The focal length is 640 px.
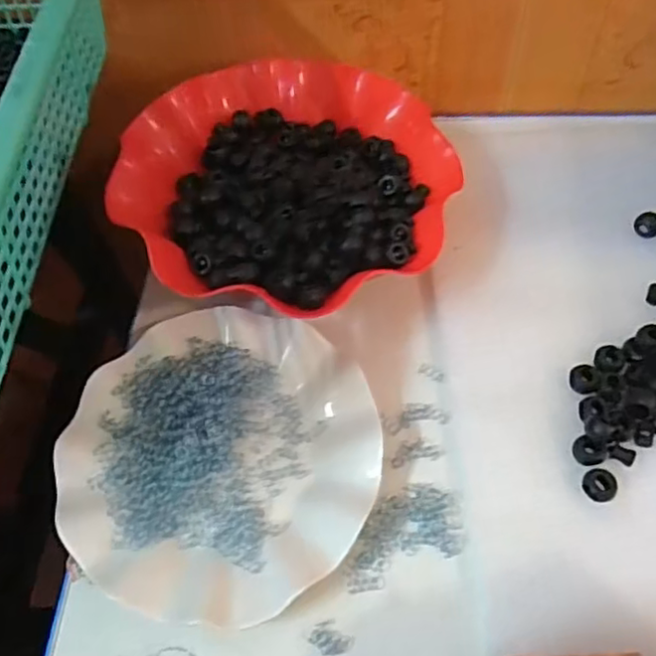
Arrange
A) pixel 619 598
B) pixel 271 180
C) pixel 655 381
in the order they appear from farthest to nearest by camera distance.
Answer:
pixel 271 180 > pixel 655 381 > pixel 619 598

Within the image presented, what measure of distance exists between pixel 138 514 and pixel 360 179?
25.8 cm

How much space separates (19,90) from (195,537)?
0.795 ft

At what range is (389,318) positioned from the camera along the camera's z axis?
0.44 metres

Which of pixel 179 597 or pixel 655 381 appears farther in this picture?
pixel 655 381

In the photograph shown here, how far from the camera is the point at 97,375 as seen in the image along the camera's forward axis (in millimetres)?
398

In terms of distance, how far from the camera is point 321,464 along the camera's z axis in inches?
14.79

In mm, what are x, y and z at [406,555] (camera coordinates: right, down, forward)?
(43, 125, 354)

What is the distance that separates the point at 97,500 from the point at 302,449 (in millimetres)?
120

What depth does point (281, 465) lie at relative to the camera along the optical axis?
1.253 ft

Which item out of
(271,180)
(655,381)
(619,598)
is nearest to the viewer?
(619,598)

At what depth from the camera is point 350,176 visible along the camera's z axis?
0.44m

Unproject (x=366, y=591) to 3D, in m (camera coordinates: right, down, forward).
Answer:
(0.021, 0.141, 0.345)

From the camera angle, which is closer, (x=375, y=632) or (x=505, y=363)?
(x=375, y=632)

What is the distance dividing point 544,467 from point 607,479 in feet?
0.11

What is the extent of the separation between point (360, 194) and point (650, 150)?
23.4cm

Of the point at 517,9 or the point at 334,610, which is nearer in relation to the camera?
the point at 334,610

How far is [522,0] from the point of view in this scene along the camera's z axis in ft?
1.53

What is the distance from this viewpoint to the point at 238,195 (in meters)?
0.45

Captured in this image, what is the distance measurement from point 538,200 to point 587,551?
0.25 m

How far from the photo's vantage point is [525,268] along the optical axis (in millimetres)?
444

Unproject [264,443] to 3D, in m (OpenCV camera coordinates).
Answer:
(-0.038, 0.070, 0.390)

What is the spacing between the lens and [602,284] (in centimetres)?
43.0
